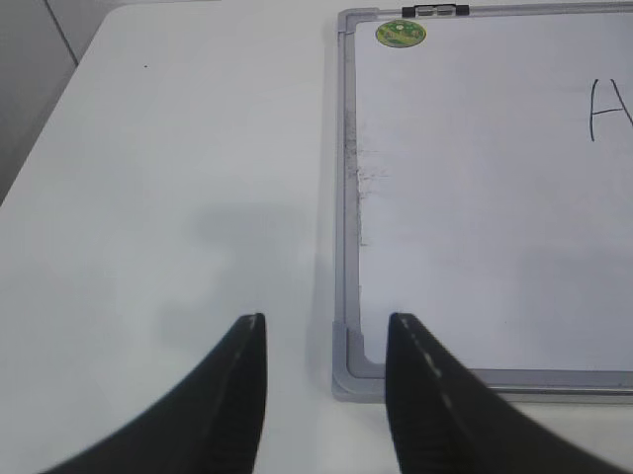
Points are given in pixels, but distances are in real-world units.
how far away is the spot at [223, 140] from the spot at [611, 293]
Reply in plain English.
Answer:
It's about 349 mm.
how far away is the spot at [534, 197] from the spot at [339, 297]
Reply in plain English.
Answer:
Looks like 184 mm.
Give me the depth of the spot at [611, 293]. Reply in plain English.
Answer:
Estimated at 344 mm.
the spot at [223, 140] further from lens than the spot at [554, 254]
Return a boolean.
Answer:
true
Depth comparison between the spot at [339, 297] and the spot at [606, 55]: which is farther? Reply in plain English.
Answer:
It would be the spot at [606, 55].
